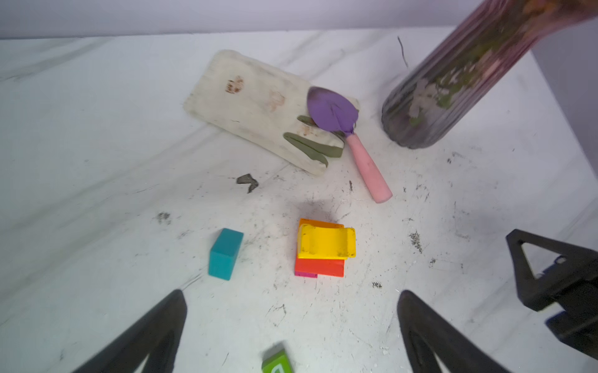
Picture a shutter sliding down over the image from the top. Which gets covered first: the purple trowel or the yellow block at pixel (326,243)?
The purple trowel
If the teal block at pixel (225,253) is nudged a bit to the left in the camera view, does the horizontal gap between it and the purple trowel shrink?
No
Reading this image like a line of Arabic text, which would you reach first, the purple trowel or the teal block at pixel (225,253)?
The purple trowel
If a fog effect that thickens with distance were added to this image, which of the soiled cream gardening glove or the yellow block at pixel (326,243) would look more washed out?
The soiled cream gardening glove
